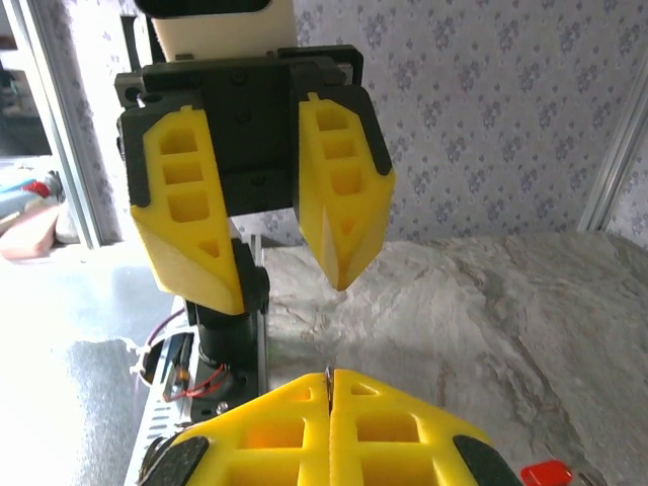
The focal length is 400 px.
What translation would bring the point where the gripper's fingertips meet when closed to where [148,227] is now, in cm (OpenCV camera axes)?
(-4.8, -4.0, 1.1)

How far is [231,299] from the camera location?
0.11 metres

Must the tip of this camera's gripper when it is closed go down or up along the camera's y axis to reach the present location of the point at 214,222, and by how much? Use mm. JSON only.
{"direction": "up", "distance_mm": 41}

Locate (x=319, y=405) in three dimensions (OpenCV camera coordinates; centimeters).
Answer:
(-0.1, 3.1, 7.5)

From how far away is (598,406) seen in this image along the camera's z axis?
1.425ft

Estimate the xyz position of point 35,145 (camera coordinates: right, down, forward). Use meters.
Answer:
(-0.941, -0.319, 1.273)

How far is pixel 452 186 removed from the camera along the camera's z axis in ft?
2.57

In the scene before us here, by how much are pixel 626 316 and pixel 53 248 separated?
0.93 m

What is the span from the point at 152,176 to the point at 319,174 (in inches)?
1.90

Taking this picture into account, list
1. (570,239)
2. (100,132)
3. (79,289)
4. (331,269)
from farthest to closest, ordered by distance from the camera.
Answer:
(570,239) → (100,132) → (79,289) → (331,269)

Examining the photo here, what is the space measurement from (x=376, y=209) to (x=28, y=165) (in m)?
1.19

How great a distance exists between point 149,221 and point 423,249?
2.180 feet

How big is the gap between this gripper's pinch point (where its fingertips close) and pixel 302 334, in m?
0.44

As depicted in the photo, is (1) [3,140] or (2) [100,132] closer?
(2) [100,132]

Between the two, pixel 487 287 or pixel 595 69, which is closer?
pixel 487 287

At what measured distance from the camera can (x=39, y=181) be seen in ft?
2.81

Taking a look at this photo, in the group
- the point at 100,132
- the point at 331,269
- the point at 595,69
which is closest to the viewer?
the point at 331,269

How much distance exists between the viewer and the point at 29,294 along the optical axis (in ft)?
1.91

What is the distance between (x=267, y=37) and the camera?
0.500 feet

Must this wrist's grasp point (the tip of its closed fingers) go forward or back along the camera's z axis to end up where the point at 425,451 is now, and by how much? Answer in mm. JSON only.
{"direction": "back", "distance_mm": 34}

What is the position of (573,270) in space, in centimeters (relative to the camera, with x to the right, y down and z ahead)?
(43.0, 4.7, 68.0)

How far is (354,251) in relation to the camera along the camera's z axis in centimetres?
11.4

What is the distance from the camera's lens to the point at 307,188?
5.60 inches

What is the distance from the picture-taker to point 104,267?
0.65 meters

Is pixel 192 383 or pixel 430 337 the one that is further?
pixel 430 337

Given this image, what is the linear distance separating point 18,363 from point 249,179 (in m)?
0.48

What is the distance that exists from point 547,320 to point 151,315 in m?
0.56
